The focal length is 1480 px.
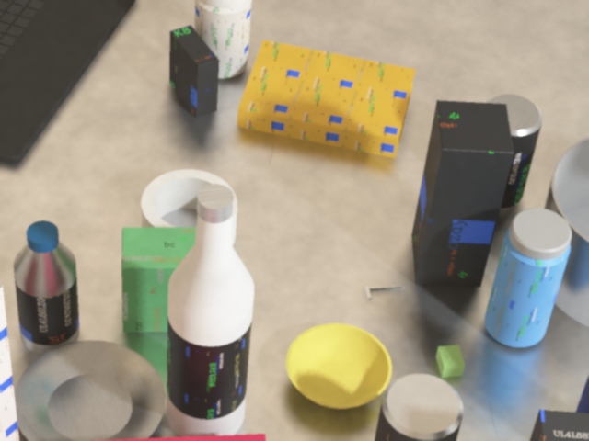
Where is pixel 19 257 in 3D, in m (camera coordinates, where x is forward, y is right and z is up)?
(1.414, -0.262, -0.036)

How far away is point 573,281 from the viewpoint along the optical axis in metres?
1.531

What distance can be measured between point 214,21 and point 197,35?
0.085 feet

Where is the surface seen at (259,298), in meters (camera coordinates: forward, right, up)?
(1.552, -0.036, -0.081)

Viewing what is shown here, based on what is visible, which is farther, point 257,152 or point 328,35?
point 328,35

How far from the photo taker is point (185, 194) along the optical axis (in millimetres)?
1617

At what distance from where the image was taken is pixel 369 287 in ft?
5.143

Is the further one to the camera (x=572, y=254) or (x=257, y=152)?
(x=257, y=152)

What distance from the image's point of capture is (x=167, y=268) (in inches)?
56.72

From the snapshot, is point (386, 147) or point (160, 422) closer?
point (160, 422)

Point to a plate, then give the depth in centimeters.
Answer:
(89,394), 144.5 centimeters

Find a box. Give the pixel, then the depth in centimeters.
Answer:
(193,71), 169.4 centimeters

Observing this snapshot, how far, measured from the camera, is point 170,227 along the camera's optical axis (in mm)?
1478

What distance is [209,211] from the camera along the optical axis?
48.07 inches

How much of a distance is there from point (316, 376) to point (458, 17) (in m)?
0.621

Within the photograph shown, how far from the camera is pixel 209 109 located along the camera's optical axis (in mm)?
1737

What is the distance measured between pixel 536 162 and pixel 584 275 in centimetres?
24.7

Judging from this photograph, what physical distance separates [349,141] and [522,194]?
20.7cm

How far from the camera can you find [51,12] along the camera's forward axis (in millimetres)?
1832
